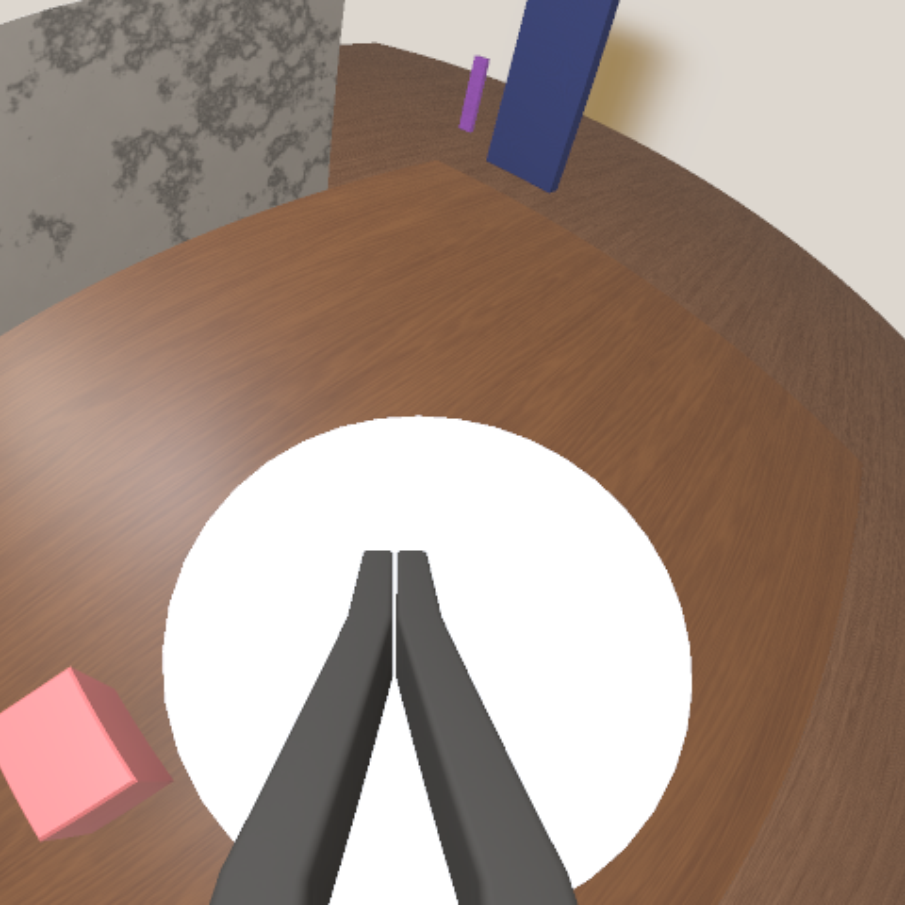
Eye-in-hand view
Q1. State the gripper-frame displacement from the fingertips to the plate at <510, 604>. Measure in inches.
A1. 2.1 to the right, 3.7 down, 3.5 forward

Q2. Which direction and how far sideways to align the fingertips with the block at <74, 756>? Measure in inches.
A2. 4.4 to the left

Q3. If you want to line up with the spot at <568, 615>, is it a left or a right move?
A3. right

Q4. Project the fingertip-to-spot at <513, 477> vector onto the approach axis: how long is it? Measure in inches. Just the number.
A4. 5.8

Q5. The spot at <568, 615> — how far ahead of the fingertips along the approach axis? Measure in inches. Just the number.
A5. 3.4

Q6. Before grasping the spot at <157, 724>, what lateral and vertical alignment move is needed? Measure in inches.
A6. 4.1 to the left, 4.3 down

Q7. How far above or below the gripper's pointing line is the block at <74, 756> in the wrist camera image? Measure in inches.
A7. 2.9 down

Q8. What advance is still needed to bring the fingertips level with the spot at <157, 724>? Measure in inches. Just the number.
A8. 0.9

